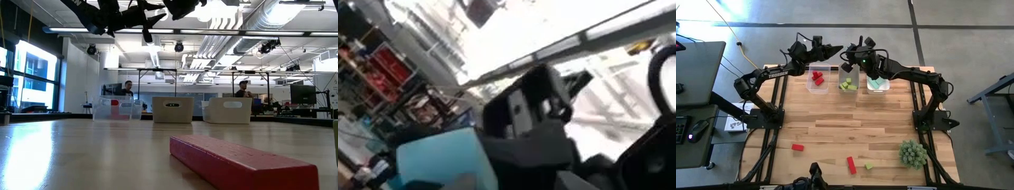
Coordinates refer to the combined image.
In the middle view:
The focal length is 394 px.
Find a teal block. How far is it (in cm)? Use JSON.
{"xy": [441, 164], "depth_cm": 14.1}
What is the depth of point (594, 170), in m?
0.20
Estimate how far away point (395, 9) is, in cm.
545.6
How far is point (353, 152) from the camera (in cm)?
189.8
